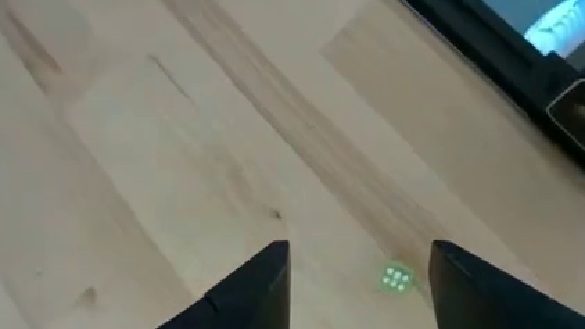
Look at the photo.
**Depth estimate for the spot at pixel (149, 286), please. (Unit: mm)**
274 millimeters.

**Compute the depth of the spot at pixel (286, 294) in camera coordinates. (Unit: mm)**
Around 91 millimeters.

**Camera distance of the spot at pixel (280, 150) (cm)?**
Its depth is about 26.9 centimeters.

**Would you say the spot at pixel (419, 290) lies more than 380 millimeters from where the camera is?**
no

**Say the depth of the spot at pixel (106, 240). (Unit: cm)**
About 28.6 centimeters from the camera.

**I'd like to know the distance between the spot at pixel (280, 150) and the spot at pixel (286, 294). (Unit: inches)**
Straight line: 7.1 inches.

